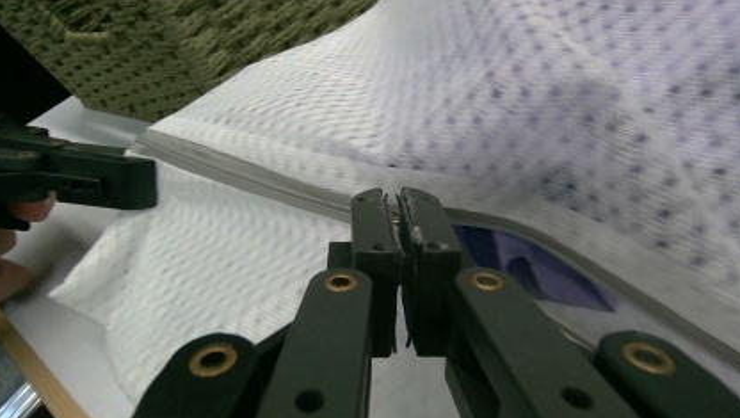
pixel (61, 312) depth (from camera): 20.7 cm.
depth of pixel (66, 315): 20.4 cm.
camera depth of pixel (125, 241): 17.6 cm.
farther from camera (pixel (175, 331) vs pixel (481, 292)): Pixel (175, 331).
distance camera to pixel (312, 308): 6.3 cm.
depth at pixel (509, 313): 6.1 cm.
